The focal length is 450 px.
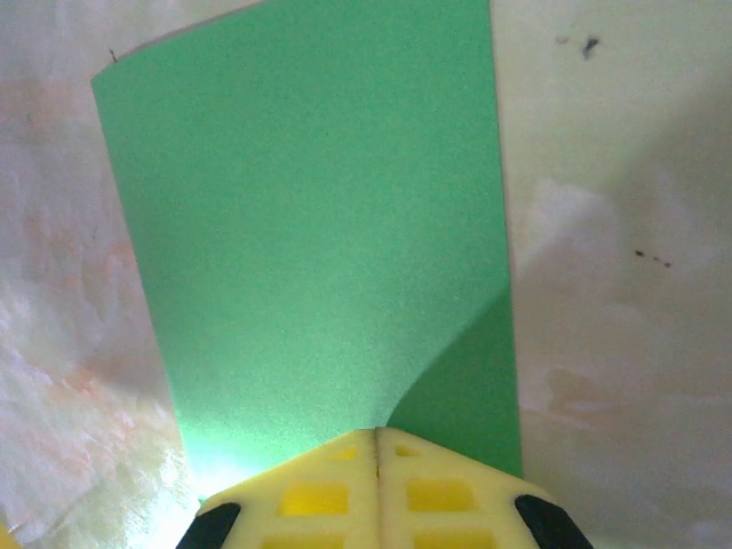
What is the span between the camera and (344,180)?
0.269 feet

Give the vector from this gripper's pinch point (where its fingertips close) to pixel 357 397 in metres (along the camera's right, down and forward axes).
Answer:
(-0.004, -0.011, 0.001)

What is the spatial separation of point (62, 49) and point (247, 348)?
96 mm

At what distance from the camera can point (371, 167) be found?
0.079 m

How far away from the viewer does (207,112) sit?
96 millimetres

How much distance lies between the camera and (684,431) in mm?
63

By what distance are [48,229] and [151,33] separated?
0.087m

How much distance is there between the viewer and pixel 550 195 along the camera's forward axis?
2.53 inches

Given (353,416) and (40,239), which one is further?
(40,239)

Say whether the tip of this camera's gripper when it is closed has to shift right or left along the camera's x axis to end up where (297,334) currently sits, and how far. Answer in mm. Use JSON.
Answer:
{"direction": "left", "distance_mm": 17}

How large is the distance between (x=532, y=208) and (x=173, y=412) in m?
0.121

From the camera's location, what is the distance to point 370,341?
0.290 ft

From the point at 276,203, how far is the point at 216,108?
0.025m

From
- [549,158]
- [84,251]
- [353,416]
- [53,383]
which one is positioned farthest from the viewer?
[53,383]

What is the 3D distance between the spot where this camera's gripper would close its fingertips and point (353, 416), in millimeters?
8

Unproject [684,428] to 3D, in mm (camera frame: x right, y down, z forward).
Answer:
(45, 22, 62)

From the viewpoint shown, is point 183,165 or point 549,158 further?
point 183,165

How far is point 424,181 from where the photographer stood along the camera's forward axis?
0.074 metres

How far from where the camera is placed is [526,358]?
72 mm

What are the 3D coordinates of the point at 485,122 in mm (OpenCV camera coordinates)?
(17, -23, 66)

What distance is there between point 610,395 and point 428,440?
35 millimetres

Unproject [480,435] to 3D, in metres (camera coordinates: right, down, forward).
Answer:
(0.020, 0.029, 0.080)

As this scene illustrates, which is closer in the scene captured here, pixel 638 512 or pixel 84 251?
pixel 638 512

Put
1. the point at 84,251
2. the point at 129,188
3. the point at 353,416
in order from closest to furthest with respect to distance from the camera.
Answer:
the point at 353,416 → the point at 129,188 → the point at 84,251

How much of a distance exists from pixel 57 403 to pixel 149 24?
0.161m

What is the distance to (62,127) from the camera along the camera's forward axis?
129mm

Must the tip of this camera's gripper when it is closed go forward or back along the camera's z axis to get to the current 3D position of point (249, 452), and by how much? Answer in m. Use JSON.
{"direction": "forward", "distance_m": 0.027}
